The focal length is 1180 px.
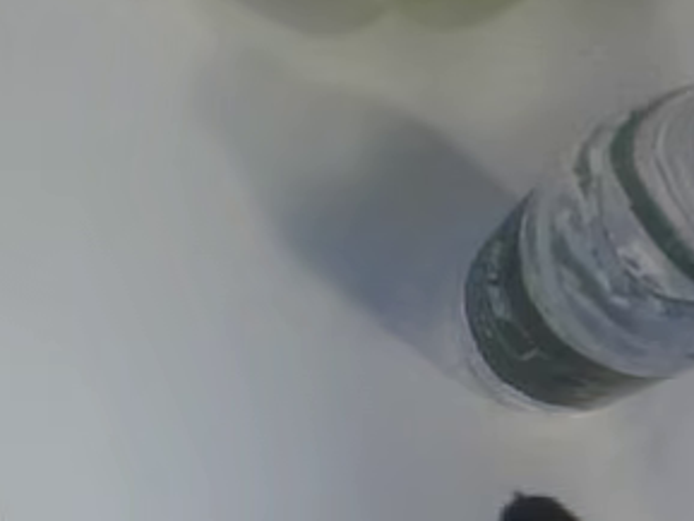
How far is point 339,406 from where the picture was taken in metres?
0.36

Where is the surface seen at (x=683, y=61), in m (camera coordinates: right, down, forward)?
(0.111, -0.067, 0.411)

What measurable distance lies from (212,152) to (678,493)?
6.96 inches

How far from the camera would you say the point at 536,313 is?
0.961 ft

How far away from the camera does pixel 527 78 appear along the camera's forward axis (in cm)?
40.1

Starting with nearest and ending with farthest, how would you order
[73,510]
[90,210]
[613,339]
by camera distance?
1. [613,339]
2. [73,510]
3. [90,210]

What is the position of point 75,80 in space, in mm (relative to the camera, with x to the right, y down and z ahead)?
(-88, -58, 377)

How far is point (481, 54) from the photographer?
40.1 cm

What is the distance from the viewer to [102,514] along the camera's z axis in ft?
1.12

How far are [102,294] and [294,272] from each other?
60mm

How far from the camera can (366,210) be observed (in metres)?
0.38

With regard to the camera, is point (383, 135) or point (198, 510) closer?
point (198, 510)

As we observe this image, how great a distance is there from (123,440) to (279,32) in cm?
14.4

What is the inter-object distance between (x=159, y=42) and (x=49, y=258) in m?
0.08

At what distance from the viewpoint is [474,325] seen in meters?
0.34

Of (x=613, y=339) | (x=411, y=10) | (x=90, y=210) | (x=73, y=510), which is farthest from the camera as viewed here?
(x=411, y=10)

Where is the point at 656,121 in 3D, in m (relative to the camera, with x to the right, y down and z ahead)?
(0.062, -0.028, 0.247)

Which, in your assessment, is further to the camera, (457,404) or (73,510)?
(457,404)

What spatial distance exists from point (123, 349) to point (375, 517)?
91mm

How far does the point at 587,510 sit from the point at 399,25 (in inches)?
6.56

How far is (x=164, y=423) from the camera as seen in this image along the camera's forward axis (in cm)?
35.1

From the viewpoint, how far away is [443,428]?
14.32 inches

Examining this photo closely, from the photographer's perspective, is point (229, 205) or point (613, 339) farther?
point (229, 205)
